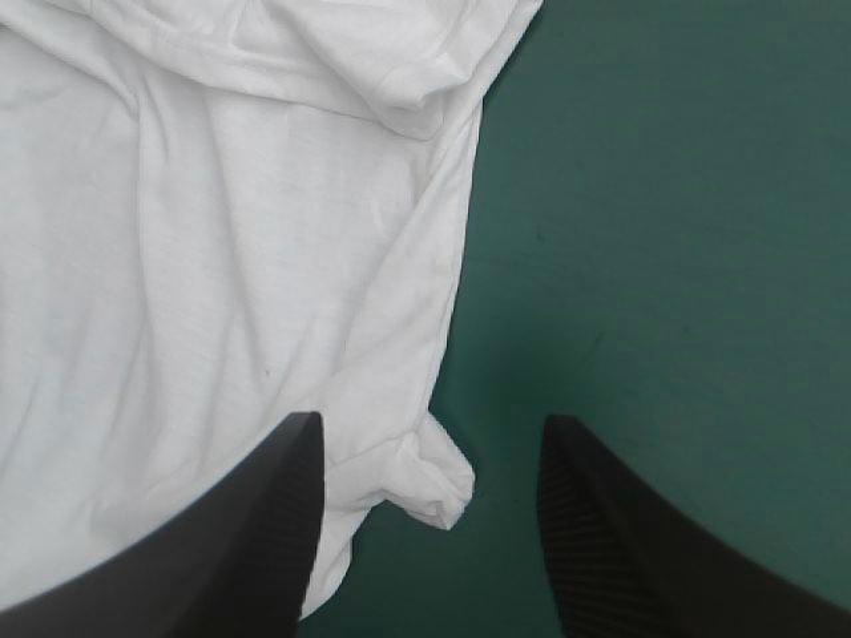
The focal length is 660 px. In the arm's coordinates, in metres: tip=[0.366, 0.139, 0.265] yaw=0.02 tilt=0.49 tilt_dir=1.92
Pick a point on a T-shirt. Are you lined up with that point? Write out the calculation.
T-shirt: pixel (214, 266)
Going straight down, the gripper lands at: (492, 397)
Offset right in the image ≈ -0.134 m
Offset up in the image ≈ 0.060 m
Image right, in the arm's axes = (cos(yaw), sin(yaw)) = (cos(0.02), sin(0.02)) = (1.000, 0.020)
Image up, in the arm's axes = (-sin(yaw), cos(yaw)) = (-0.020, 1.000)
Move = offset right × image right + offset up × image up = -0.134 × (1.000, 0.020) + 0.060 × (-0.020, 1.000) = (-0.135, 0.057) m
Goal = tip + move = (0.366, 0.139) + (-0.135, 0.057) = (0.231, 0.196) m
Length of the move = √((-0.135)² + 0.057²) = 0.147 m
Lined up (within 0.02 m)? 0.147 ≥ 0.02, so no
